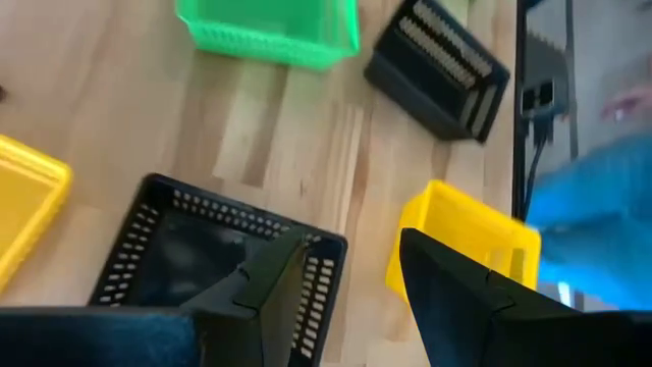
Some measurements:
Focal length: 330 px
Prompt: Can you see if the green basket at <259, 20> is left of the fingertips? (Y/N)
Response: Y

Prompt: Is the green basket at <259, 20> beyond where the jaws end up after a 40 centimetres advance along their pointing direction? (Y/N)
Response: N

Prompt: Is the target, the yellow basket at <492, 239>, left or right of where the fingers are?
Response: Hmm, right.

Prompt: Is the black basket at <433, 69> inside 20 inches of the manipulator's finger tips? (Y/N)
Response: Y

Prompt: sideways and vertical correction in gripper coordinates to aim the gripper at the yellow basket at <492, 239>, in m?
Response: You'd move 0.165 metres right and 0.118 metres down.

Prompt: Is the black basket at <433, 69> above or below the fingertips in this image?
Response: In the image, the black basket at <433, 69> is above the fingertips.

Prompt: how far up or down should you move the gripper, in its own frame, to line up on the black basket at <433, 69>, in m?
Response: Shift 0.052 metres up.

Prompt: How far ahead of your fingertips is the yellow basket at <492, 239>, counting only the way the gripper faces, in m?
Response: 0.216 metres.

